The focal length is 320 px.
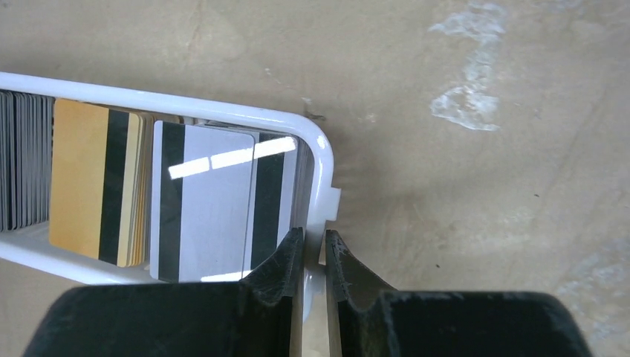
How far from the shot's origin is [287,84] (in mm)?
175

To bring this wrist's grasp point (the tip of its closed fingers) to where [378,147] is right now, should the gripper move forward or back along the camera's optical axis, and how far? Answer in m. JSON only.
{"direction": "forward", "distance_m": 0.022}

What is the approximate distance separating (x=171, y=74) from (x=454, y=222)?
181 mm

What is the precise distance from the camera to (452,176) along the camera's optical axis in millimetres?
165

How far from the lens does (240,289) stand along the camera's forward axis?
0.109ft

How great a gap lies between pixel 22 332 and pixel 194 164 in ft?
0.832

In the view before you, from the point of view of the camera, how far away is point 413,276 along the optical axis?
17.9 cm

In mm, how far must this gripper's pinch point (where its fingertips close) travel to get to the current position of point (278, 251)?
42

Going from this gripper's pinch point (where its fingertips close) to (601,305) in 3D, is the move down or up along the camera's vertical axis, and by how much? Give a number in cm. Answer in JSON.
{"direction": "down", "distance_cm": 3.5}

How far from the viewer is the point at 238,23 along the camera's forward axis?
17.5cm

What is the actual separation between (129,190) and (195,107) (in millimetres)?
57

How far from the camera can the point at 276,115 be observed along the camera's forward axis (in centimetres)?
13.6

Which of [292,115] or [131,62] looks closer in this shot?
[292,115]

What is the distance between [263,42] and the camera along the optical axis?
17.4cm

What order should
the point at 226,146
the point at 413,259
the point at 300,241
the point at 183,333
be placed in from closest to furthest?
the point at 183,333, the point at 300,241, the point at 226,146, the point at 413,259

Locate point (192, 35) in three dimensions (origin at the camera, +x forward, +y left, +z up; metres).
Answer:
(0.183, 0.073, 0.084)

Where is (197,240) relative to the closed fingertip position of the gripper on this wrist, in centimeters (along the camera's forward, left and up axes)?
(0.9, 5.9, -0.2)

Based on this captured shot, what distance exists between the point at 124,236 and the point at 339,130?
0.124 meters

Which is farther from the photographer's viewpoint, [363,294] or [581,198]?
[581,198]

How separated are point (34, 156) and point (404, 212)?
0.211m

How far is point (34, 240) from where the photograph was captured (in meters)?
0.184

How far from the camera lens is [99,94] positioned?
15.1 centimetres

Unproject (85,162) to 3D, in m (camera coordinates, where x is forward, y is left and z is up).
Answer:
(0.163, 0.120, 0.010)

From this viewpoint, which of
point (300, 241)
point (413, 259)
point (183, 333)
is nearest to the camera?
point (183, 333)

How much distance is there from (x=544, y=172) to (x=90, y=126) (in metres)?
0.224

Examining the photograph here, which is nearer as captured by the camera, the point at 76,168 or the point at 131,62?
the point at 76,168

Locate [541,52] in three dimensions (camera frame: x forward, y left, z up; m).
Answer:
(0.146, -0.101, 0.060)
